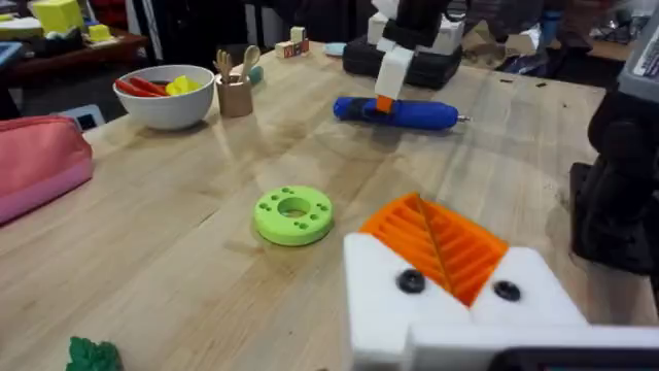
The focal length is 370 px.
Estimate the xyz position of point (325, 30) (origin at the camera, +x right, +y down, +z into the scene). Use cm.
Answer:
(-0.4, -71.4, 168.8)

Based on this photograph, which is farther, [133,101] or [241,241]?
[133,101]

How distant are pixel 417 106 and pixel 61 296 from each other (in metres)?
0.526

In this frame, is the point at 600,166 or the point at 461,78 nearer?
the point at 600,166

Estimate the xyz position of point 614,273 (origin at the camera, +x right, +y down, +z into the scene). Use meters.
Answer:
(0.291, 0.085, 0.380)

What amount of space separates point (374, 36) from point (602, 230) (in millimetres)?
599

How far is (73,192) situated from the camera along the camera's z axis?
0.475 metres

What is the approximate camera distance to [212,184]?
49.2 centimetres

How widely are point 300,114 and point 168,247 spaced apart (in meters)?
0.357

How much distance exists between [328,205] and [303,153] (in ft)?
0.519

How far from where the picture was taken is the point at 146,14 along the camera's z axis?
99.90 inches

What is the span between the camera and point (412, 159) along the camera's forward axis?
1.814 feet

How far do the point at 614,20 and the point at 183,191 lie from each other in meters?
1.877

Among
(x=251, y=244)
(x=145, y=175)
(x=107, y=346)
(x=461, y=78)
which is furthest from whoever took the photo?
(x=461, y=78)

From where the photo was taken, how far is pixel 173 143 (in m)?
0.580

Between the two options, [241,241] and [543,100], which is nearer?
[241,241]

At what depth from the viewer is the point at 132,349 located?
11.95 inches

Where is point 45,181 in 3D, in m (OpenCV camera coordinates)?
(-0.334, -0.009, 0.445)

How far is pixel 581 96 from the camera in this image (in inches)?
30.38

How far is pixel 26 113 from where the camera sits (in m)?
2.698

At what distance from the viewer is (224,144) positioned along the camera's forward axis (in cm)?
57.9

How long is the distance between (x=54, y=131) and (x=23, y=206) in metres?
0.099

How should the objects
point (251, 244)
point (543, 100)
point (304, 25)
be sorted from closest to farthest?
point (251, 244), point (543, 100), point (304, 25)
